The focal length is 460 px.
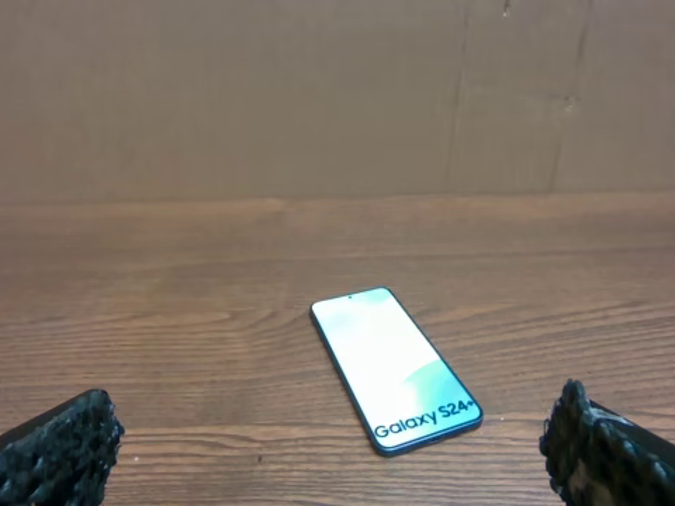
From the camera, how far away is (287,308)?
1.335 feet

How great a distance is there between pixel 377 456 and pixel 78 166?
1.766 feet

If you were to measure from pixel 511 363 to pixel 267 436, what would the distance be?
0.186 m

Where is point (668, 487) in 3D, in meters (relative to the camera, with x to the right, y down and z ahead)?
(0.047, 0.033, 0.064)

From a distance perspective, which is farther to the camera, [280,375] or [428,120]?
[428,120]

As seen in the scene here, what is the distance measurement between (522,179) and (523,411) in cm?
40.0

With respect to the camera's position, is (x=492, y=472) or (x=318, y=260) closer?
(x=492, y=472)

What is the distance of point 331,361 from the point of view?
34.7 centimetres

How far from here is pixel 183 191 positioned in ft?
2.023

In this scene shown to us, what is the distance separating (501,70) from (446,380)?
412 mm

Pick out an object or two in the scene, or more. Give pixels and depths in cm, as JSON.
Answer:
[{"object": "plain cardboard wall", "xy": [312, 99], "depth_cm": 56.5}]

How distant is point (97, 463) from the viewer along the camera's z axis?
8.8cm

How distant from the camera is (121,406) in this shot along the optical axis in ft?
1.029

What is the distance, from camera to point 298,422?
30.0 centimetres

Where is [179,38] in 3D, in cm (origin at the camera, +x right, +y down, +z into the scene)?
(-18.3, -24.9, 52.9)

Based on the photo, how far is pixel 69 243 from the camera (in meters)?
0.521

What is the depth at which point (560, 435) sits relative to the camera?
0.312 ft

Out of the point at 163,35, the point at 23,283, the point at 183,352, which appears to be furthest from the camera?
the point at 163,35
